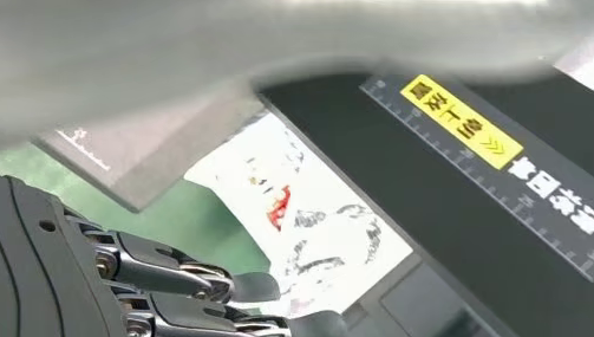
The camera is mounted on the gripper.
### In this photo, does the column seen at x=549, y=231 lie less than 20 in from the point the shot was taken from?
yes

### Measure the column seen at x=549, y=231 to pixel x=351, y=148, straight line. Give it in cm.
approx. 14.9 cm

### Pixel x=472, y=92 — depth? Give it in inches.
approx. 14.3 in

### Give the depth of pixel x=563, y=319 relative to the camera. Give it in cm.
approx. 27.0 cm

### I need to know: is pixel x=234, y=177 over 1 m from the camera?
no

